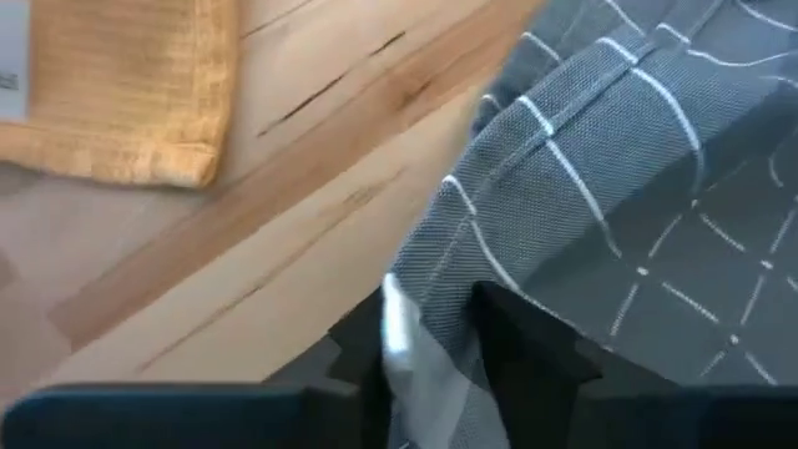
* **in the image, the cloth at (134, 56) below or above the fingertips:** above
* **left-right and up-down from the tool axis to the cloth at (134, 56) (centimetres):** 8.9 to the left, 6.3 up
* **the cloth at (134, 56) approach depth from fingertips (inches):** 1.2
